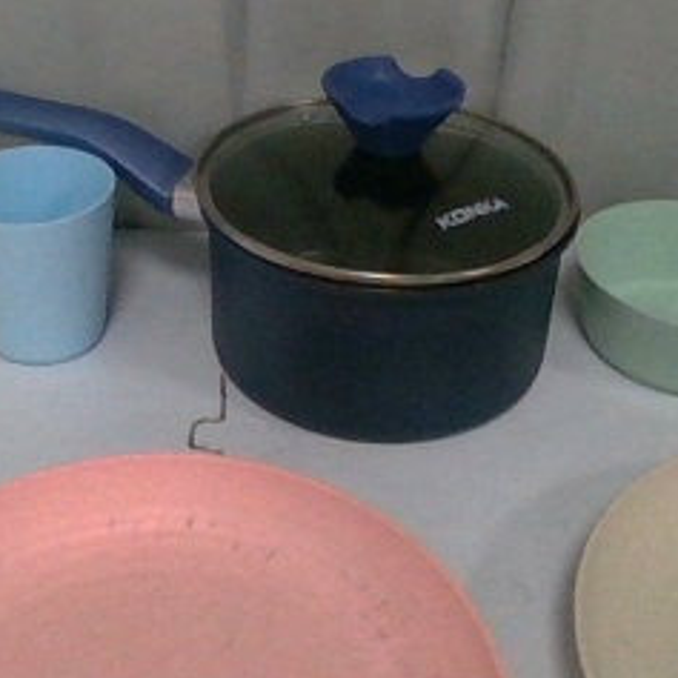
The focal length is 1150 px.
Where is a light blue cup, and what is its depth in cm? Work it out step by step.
Location: (27, 296)
Edges: (30, 147), (30, 361)
Span in the image = 361 - 147 = 214 px
Physical span ≈ 10.3 cm
Distance = focal length * physical span / span in the image = 1150 * 10.3 / 214 = 55.4 cm
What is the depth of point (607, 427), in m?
0.515
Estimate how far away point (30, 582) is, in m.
0.421
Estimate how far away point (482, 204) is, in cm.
48.7
